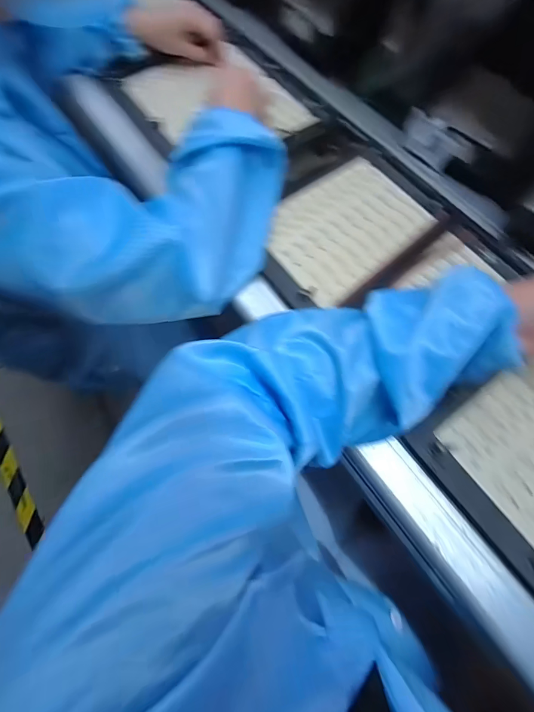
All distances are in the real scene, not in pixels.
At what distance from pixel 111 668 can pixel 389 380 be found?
242 mm

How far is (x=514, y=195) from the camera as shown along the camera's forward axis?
0.41m

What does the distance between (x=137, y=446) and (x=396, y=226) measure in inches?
16.49

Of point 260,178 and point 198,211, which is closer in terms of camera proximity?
point 198,211

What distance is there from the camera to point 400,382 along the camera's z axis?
0.29 m

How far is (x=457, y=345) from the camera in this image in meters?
0.28

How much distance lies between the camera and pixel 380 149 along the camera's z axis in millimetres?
493

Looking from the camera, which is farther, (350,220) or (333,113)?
(333,113)

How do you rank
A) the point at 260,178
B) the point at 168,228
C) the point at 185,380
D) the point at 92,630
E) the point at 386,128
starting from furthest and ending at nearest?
the point at 386,128 → the point at 260,178 → the point at 168,228 → the point at 185,380 → the point at 92,630

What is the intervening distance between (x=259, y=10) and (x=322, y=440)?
2.443ft

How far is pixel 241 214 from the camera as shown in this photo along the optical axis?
1.332 ft

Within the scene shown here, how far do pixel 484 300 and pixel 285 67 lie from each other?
536 mm

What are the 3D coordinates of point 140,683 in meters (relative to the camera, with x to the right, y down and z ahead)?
(-0.041, 0.106, 0.126)

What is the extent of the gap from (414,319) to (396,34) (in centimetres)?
45.6

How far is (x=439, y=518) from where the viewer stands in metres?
0.34

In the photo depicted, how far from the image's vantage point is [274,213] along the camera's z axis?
44.6cm

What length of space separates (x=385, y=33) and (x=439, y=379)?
1.674 ft

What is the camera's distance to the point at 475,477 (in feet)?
1.19

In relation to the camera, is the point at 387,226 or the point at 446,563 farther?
the point at 387,226

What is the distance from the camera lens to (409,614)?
0.48 m

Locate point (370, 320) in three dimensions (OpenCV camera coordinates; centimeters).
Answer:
(9.7, -3.5, 32.8)

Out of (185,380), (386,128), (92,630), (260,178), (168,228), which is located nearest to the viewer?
(92,630)

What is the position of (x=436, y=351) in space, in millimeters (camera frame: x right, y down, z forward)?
(137, -6, 286)
